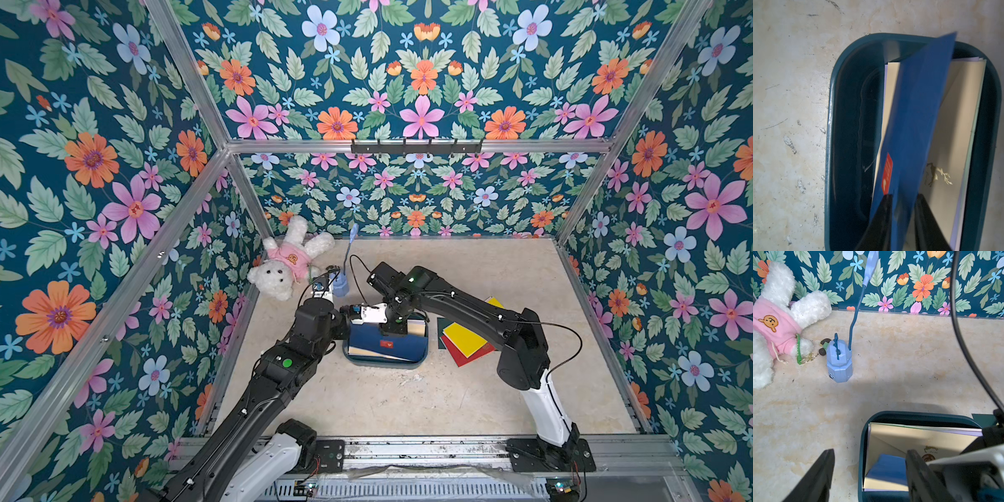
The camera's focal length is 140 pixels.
[INFO] gripper lateral delta to the storage box at (843, 151): 6.4 cm to the left
[INFO] distance from camera to the storage box at (843, 151): 16.2 cm
[INFO] the red sticker at (887, 173) lateral offset from the fingertips: 1.0 cm to the left
[INFO] forward gap from the jaw tips along the approach axis to the red sticker at (887, 173): 3.0 cm
